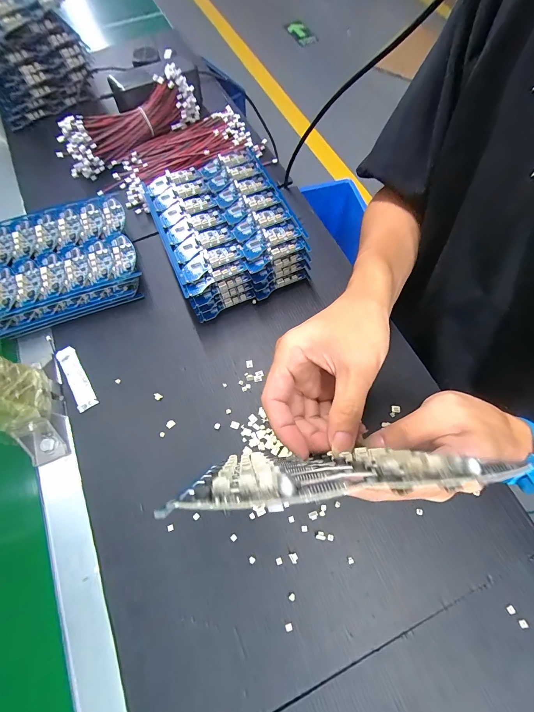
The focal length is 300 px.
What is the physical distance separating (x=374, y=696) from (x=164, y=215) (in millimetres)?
471

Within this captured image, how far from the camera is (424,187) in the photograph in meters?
0.280

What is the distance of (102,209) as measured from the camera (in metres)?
0.367

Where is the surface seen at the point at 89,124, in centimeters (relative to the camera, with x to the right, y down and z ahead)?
(-24.4, -31.7, 41.0)

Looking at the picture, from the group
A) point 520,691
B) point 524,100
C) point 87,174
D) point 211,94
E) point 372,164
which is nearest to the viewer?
point 524,100

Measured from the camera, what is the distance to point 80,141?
40.4cm

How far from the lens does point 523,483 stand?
0.212m

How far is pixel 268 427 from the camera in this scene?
30.5cm

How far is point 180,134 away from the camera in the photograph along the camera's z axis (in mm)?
469

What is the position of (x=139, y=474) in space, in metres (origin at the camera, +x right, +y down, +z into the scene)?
(-0.124, 0.115, 0.291)

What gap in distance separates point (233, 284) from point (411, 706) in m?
0.382

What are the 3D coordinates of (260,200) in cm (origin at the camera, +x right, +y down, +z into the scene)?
(-0.7, -17.4, 33.6)

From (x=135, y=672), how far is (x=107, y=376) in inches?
9.97

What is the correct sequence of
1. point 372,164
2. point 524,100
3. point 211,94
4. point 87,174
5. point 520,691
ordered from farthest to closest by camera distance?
point 211,94
point 87,174
point 372,164
point 520,691
point 524,100

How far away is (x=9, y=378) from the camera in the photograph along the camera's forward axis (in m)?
0.248

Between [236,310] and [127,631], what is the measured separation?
308mm

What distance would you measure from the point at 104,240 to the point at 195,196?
12.2 centimetres

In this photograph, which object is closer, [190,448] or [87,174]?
[190,448]

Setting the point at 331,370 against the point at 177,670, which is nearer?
the point at 331,370

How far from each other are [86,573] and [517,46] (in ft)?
1.639

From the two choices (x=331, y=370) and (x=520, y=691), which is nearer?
(x=331, y=370)

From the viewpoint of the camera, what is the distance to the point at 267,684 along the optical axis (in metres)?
0.233

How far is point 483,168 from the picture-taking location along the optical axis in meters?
0.224
